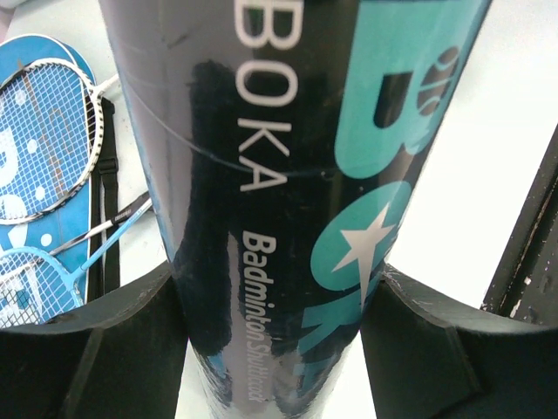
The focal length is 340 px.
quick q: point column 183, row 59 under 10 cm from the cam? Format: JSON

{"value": true}

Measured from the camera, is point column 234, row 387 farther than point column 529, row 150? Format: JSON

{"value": false}

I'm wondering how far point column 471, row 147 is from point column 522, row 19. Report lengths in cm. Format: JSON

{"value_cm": 11.7}

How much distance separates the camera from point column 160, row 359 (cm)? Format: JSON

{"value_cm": 9.4}

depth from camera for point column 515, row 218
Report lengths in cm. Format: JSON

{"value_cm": 27.8}

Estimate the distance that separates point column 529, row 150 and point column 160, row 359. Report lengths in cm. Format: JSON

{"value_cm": 31.6}

